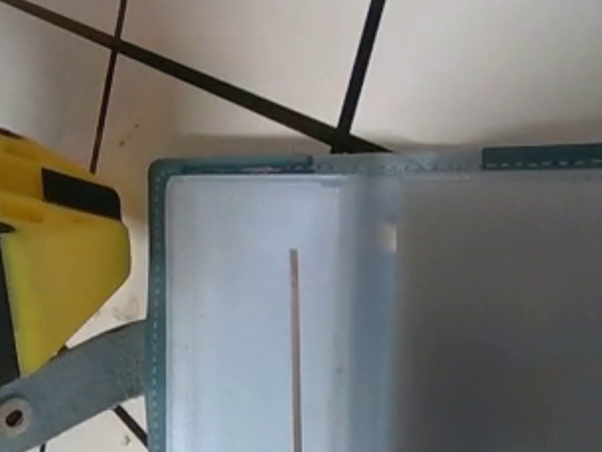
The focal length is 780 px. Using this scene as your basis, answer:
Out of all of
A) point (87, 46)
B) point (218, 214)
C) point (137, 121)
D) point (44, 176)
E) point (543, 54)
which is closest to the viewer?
point (543, 54)

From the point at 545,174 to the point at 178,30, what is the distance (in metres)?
0.120

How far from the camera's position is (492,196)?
0.125 metres

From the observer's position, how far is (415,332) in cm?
13.6

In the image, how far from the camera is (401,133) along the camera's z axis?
151 millimetres

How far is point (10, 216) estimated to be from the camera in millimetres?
169

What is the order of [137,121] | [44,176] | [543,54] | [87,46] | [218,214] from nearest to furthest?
[543,54] < [218,214] < [44,176] < [137,121] < [87,46]

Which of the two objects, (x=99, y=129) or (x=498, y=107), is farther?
(x=99, y=129)

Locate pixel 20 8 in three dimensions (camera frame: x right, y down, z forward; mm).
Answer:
(-101, -78, 282)

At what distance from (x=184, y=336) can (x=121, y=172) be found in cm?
6.6

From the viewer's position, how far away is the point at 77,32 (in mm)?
249

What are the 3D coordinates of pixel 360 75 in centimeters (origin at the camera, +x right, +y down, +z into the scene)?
(1.2, -3.0, 15.9)

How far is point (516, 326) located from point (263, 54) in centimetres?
9.2

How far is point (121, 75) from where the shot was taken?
0.752ft

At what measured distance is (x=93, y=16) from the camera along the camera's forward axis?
9.51 inches

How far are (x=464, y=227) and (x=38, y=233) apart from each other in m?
0.093

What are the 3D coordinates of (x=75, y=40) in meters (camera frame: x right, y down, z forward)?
(-0.072, -0.059, 0.250)

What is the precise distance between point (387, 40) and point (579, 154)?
50 mm

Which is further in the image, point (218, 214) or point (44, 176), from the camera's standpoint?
point (44, 176)

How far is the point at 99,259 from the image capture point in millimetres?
186

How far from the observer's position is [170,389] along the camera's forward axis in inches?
7.49

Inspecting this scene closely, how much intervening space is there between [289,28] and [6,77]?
0.158 meters
